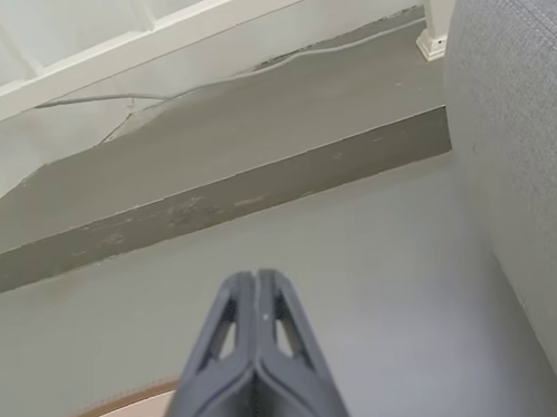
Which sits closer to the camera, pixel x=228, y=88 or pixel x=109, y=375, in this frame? pixel x=109, y=375
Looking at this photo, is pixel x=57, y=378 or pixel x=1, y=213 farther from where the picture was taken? pixel x=1, y=213
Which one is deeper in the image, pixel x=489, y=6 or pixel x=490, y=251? pixel x=490, y=251
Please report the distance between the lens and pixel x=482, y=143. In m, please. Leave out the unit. 0.417
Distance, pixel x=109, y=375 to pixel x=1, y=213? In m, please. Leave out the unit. 0.435
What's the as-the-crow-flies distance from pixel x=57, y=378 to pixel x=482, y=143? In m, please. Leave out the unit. 0.592
